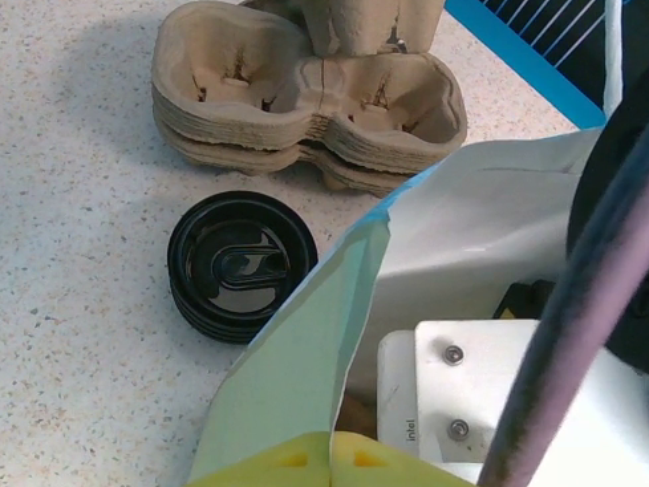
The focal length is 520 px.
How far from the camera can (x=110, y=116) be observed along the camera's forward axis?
15.37 inches

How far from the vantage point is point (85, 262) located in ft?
1.11

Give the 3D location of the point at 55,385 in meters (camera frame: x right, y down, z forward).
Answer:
(-0.160, 0.084, 0.300)

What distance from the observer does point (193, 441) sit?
0.31 meters

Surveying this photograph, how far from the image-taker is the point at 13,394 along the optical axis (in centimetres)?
29.1

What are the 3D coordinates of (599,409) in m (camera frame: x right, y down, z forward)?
(0.072, 0.044, 0.132)

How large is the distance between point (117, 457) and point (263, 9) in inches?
12.32

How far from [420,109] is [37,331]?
305 millimetres

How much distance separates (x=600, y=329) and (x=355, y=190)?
0.36 m

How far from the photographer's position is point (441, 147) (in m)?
0.35

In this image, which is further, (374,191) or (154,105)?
(374,191)

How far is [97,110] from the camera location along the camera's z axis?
1.277 ft

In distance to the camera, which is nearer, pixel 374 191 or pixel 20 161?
pixel 20 161

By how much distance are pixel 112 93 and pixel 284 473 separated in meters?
0.39

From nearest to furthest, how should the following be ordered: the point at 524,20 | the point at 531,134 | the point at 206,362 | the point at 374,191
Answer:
the point at 206,362
the point at 374,191
the point at 531,134
the point at 524,20

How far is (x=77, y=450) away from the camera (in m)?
0.29

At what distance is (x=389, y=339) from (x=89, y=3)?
1.379ft

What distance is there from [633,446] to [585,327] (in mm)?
88

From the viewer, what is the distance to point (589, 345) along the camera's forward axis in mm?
69

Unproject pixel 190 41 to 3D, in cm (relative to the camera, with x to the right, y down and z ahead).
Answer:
(-8.9, -13.3, 34.7)

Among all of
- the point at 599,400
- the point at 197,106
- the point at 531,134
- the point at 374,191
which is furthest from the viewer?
the point at 531,134

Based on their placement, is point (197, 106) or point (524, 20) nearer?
point (197, 106)

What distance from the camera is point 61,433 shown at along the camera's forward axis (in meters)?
0.29
